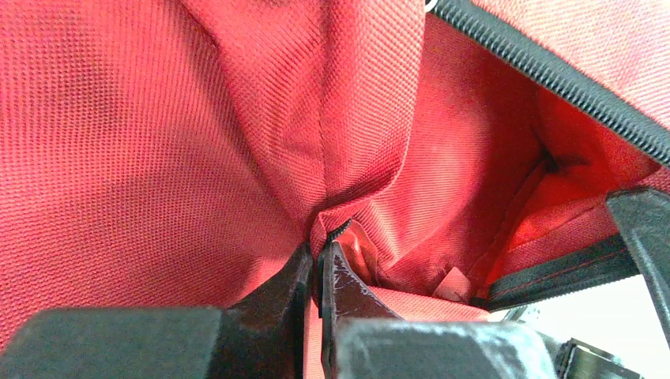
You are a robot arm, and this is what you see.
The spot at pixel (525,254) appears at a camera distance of 6.2 in.
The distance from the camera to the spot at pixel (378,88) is 3.6 in.
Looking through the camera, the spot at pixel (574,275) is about 5.4 in away.
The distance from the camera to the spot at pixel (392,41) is 3.3 in.
